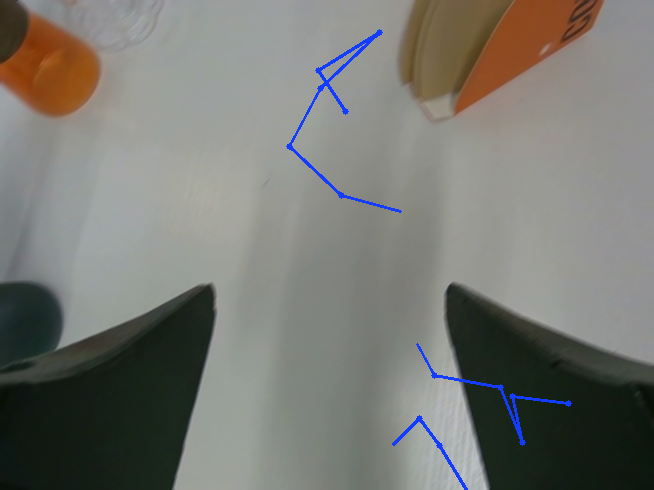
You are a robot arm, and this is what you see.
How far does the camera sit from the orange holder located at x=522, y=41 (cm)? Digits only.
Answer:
27.8
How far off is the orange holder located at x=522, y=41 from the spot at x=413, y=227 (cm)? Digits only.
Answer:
15.2
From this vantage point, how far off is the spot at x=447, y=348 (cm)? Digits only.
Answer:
29.7
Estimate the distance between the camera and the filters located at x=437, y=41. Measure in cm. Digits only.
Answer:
29.9
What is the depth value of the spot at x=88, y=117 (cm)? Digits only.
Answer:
40.9
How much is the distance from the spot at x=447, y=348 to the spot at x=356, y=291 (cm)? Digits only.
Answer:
8.1
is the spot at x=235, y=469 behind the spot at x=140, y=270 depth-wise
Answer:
no
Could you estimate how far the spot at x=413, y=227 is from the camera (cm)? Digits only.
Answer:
31.9
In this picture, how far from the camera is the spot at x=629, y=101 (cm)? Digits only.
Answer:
30.2
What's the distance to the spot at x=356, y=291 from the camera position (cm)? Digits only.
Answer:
31.8
